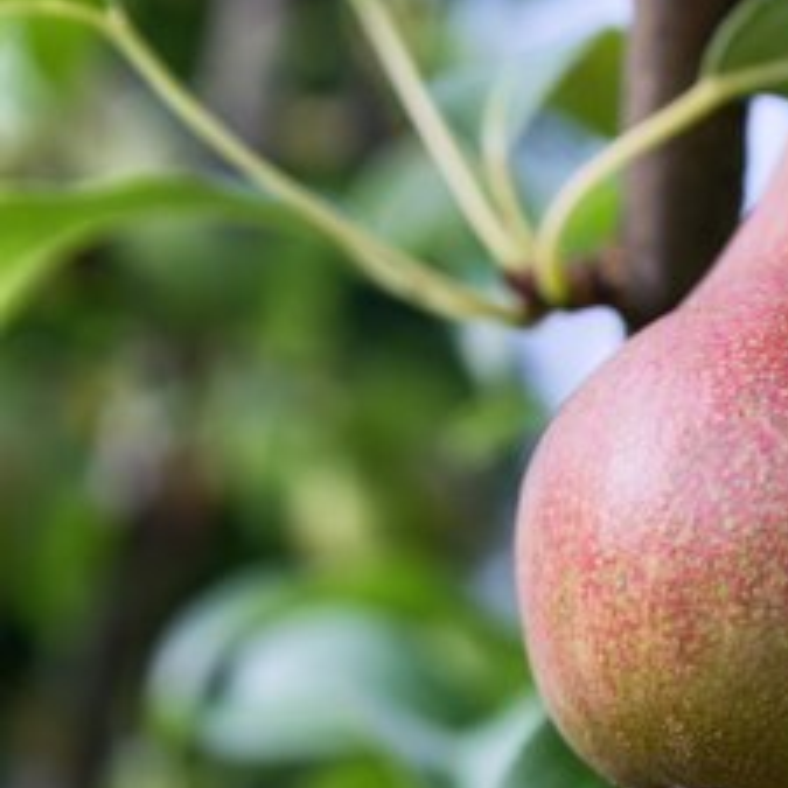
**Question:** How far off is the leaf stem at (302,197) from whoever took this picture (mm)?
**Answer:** I'd say 445 millimeters.

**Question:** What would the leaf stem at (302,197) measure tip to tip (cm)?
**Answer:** I'd guess 5.9 centimeters.

